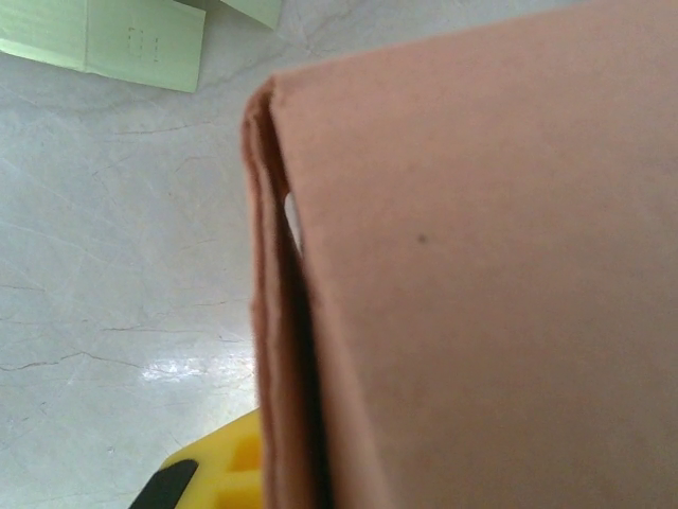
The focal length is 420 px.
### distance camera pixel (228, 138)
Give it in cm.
20.2cm or so.

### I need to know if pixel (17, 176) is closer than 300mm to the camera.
yep

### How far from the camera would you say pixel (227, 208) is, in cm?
Looks like 21.1cm.

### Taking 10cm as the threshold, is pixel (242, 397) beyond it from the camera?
yep

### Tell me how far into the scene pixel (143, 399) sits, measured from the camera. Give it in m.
The depth is 0.225m.

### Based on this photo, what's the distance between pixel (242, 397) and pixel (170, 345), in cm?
About 5.2cm, straight-line.

